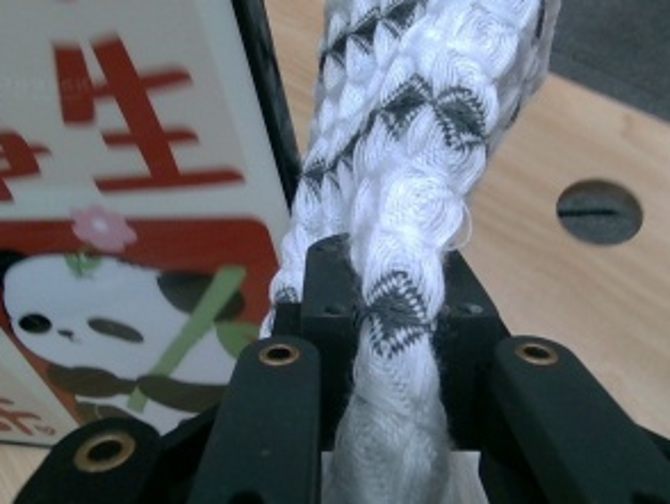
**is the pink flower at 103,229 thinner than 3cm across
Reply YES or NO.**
YES.

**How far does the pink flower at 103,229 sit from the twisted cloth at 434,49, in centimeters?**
~12.1cm.

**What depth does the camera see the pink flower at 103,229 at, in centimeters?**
~15.8cm.

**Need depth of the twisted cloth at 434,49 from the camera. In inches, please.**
~3.2in.

